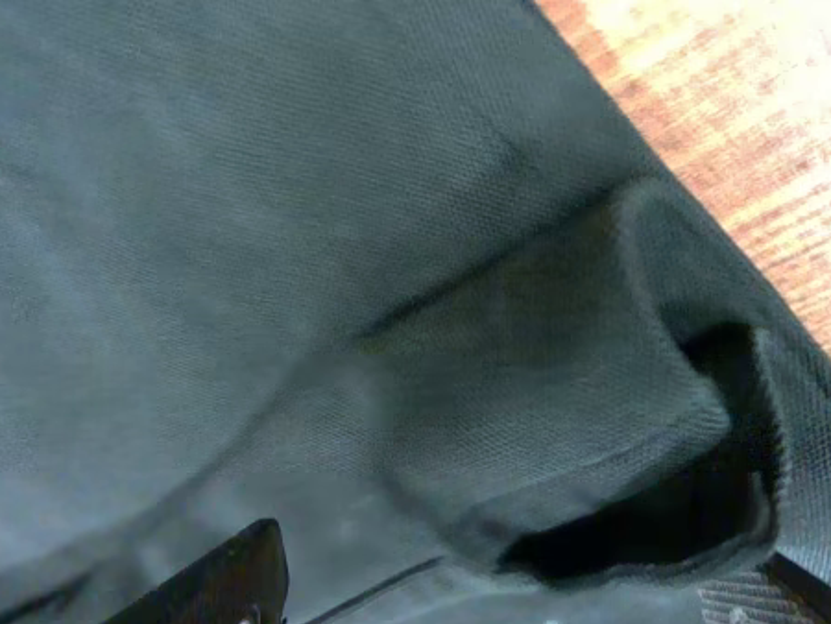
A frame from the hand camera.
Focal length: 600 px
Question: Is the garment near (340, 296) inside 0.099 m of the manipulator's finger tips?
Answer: Yes

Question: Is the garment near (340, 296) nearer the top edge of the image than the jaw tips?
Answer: Yes

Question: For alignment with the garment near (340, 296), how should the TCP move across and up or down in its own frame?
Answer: Left: 0.029 m / up: 0.032 m

